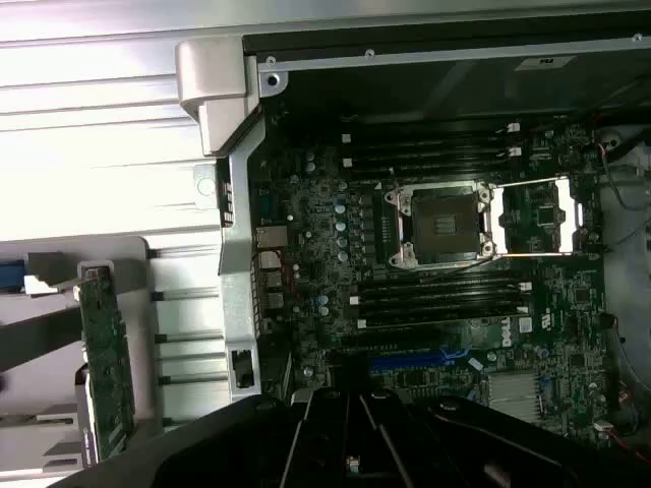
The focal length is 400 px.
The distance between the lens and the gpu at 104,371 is 12 inches.
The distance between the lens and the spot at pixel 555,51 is 8 inches.
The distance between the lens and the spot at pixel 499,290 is 14 inches.
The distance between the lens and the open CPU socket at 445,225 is 14 inches.
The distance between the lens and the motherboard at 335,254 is 14 inches.
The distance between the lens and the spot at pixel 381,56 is 8 inches.
